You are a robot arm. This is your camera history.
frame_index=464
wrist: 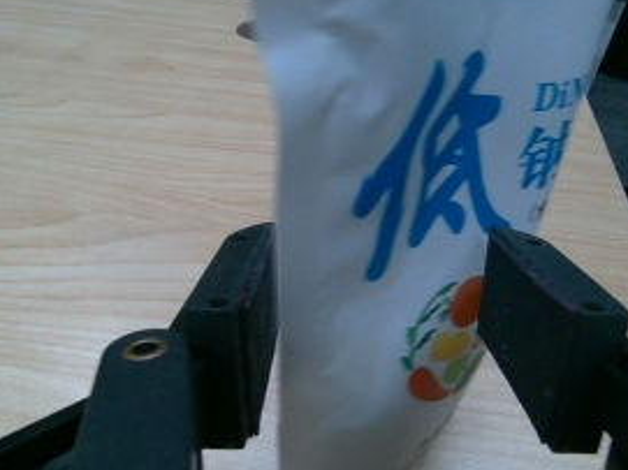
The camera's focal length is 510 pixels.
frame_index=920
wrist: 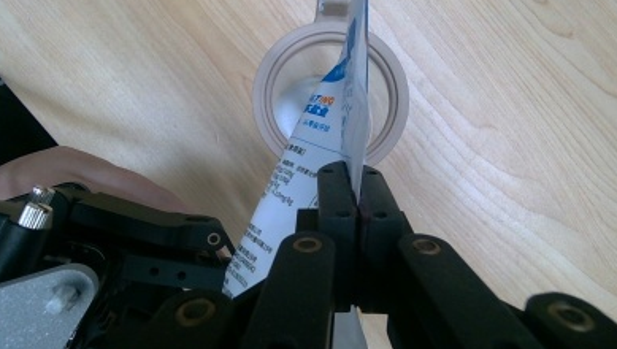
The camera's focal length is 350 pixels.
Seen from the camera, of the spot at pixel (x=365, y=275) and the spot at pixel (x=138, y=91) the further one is the spot at pixel (x=138, y=91).
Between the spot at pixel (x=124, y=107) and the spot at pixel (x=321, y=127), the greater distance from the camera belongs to the spot at pixel (x=124, y=107).
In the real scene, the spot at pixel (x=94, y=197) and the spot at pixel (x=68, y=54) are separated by 212 mm, point to point.
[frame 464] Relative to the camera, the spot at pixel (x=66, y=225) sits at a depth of 240 mm.
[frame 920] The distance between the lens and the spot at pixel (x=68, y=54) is 262 mm.
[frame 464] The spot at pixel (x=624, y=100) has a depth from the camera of 1608 mm.
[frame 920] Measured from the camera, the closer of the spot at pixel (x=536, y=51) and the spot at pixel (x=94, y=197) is the spot at pixel (x=94, y=197).
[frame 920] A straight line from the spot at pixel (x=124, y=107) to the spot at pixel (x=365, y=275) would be 248 mm long.
